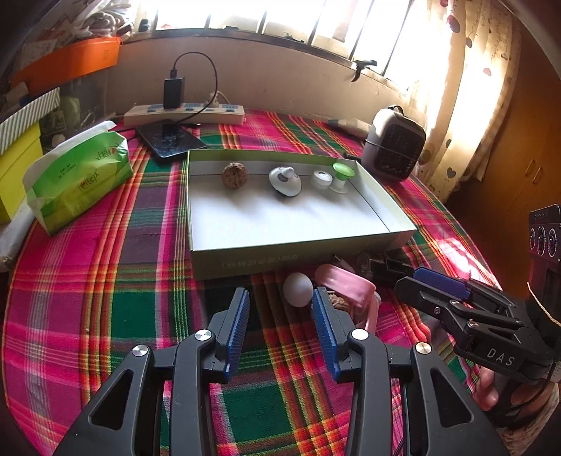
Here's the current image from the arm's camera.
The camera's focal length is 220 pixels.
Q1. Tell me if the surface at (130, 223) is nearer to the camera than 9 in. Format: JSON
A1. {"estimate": true}

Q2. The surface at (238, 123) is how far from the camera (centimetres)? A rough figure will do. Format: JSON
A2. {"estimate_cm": 38}

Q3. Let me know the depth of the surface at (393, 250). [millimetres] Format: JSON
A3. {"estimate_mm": 237}

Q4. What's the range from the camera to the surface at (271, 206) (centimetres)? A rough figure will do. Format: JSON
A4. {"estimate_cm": 23}

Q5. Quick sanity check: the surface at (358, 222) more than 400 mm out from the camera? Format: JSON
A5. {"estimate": false}

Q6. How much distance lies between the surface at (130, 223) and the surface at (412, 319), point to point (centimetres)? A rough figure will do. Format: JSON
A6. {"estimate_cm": 29}

